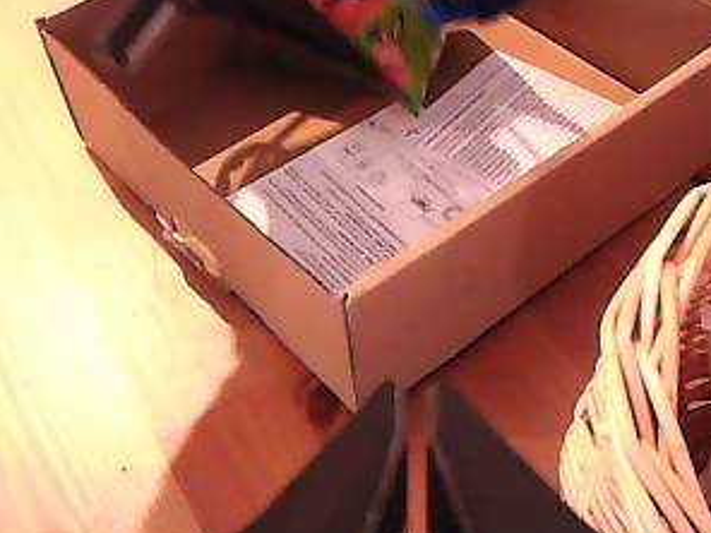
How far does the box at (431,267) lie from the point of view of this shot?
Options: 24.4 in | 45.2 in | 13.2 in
13.2 in

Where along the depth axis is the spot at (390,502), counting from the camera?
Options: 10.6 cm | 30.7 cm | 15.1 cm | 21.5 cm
10.6 cm

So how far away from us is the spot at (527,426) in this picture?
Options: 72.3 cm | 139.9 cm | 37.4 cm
37.4 cm

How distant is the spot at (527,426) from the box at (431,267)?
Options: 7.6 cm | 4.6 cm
7.6 cm

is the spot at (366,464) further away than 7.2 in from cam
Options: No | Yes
No

